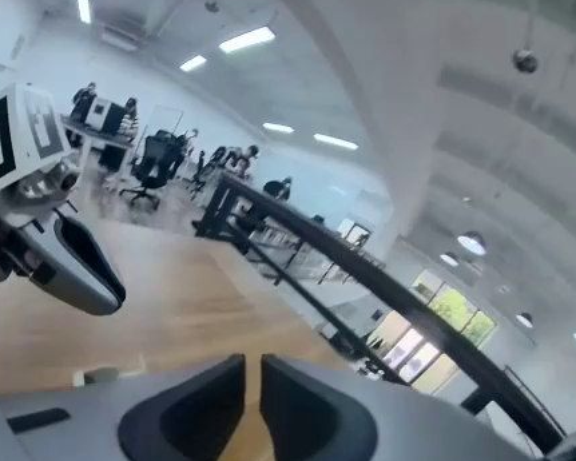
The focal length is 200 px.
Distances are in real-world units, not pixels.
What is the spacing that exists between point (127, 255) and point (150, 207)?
10.350 feet

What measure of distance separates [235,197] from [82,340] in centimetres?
104.2

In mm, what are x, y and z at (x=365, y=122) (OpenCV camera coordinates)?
(844, -1157, 2061)

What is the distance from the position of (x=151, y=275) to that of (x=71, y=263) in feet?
1.13

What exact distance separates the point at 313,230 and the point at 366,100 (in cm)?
159.9

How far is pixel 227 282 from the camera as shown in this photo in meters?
0.56

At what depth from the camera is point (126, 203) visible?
2.51 m

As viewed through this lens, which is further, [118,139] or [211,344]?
[118,139]

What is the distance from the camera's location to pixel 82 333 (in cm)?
17.3

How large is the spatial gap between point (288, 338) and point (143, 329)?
343mm

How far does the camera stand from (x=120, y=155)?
2594mm

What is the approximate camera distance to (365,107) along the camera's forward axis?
179.8 cm

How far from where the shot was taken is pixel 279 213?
34.99 inches

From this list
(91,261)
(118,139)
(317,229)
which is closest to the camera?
(91,261)

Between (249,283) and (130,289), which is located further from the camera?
(249,283)

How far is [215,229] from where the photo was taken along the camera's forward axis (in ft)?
4.09

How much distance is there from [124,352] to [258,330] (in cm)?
29.6

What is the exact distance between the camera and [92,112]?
187.3 centimetres

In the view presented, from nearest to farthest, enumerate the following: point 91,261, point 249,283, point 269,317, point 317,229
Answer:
point 91,261
point 269,317
point 249,283
point 317,229

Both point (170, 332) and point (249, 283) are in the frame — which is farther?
point (249, 283)

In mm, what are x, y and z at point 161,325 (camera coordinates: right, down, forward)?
(-222, 166, 286)

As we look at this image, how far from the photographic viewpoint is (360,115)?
1.99m

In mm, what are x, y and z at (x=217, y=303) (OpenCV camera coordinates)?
(-167, 176, 440)
